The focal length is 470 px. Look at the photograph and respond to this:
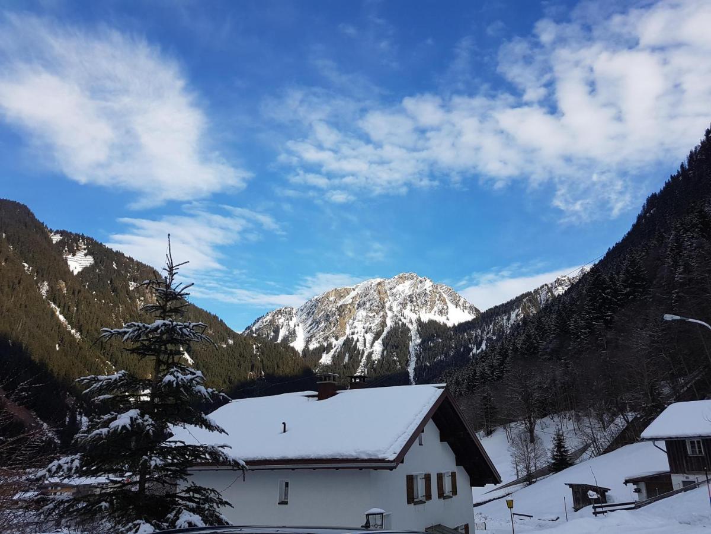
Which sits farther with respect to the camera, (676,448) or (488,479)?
(676,448)

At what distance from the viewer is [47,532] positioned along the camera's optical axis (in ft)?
35.2

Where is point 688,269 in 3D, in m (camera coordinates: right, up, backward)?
(39.24, -0.24, -55.28)

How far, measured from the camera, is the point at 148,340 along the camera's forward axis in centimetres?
1164

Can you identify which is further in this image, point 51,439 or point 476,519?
point 476,519

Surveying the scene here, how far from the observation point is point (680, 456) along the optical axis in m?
30.3

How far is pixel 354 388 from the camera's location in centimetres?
2602

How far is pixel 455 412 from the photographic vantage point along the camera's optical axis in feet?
69.6

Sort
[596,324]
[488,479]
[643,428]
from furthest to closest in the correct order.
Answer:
[596,324] > [643,428] > [488,479]

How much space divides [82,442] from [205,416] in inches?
100

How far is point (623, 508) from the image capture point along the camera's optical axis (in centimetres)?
2772

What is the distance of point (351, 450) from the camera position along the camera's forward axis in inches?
624

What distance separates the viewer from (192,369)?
1112cm

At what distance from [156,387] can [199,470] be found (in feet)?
34.9

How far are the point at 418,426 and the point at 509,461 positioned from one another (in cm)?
5037

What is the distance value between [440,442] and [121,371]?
49.7ft

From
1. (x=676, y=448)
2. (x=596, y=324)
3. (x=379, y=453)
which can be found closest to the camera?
(x=379, y=453)

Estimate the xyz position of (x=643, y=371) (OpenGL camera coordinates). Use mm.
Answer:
(31195, -11253, -50719)

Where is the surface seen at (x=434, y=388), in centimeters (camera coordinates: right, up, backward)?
(351, -542, -2095)

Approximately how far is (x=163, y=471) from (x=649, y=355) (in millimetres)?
60393

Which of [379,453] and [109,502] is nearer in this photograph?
[109,502]

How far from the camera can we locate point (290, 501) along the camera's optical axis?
17000 millimetres

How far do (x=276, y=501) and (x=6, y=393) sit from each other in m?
9.89
